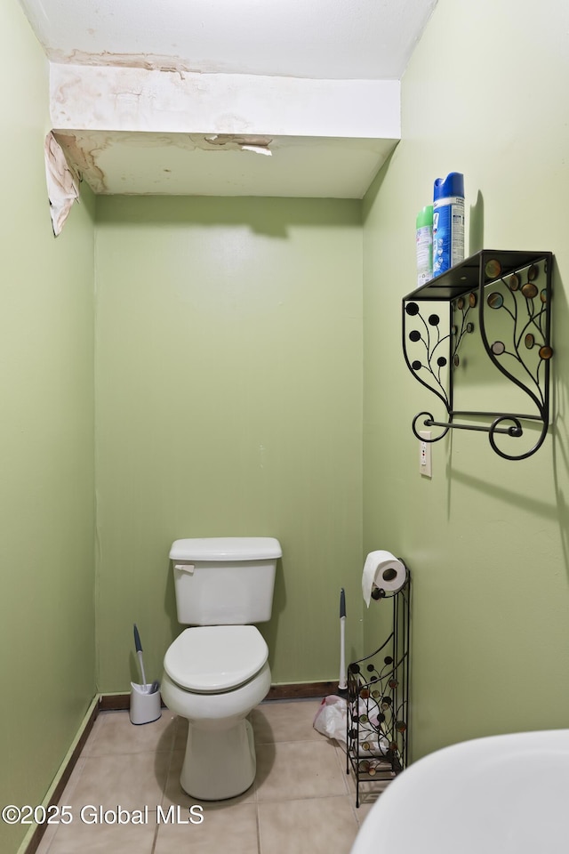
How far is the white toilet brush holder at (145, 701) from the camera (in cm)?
210.0
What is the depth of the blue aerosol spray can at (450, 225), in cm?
111.8
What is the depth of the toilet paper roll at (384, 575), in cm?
163.6
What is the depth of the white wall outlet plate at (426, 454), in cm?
153.1
